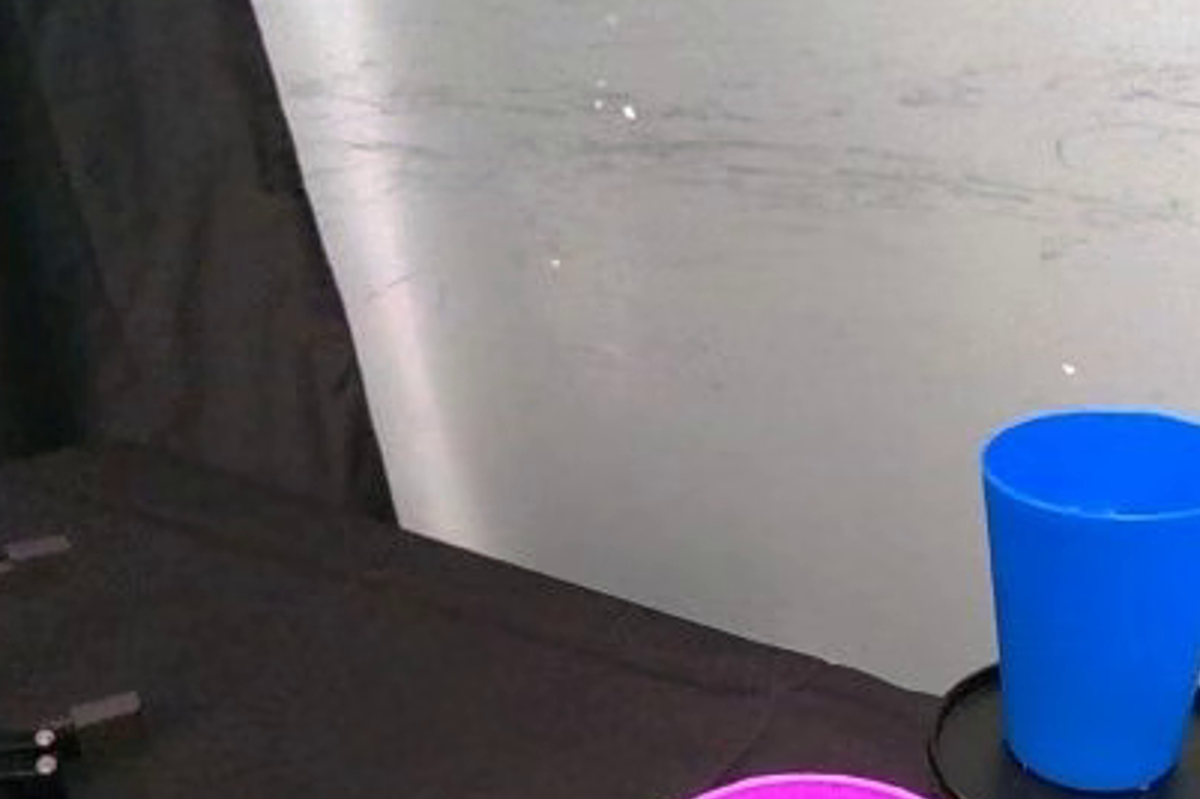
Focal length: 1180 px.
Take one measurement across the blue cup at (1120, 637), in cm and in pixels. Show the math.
Physical size ≈ 9.5 cm
Edge pixels: (1120, 411), (1120, 791)
Apparent size = 791 − 411 = 380 px
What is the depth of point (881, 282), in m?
0.748
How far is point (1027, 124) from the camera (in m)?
0.654
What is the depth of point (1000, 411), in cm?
73.9
